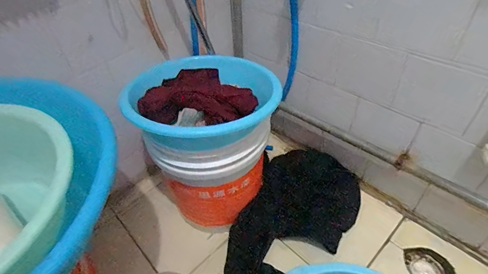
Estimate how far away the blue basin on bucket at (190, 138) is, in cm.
68.4
